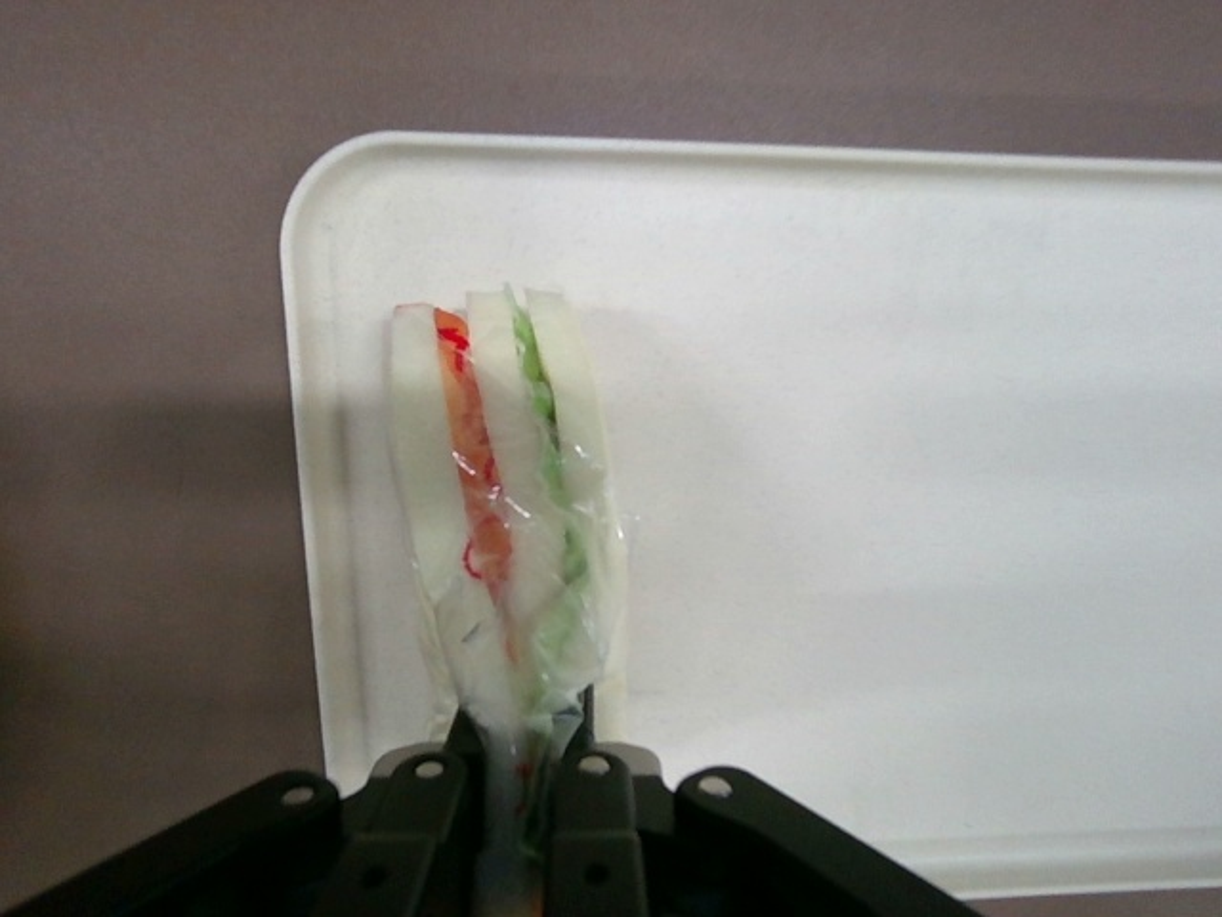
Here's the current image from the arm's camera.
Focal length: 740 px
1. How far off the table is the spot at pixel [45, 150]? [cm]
0.0 centimetres
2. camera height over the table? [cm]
23.6 centimetres
